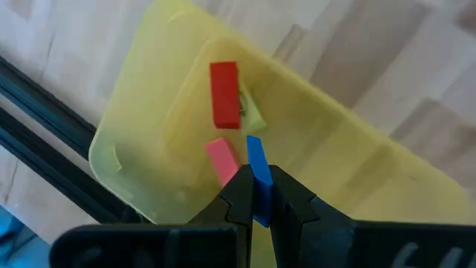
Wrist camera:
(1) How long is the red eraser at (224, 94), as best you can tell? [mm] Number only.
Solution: 50
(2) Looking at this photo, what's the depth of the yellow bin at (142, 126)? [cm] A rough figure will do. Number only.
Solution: 22
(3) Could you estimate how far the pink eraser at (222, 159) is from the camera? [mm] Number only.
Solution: 197
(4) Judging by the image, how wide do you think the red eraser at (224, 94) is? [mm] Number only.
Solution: 20
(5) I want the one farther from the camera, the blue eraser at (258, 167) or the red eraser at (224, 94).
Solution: red eraser
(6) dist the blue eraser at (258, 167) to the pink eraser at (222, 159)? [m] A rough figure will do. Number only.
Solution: 0.10
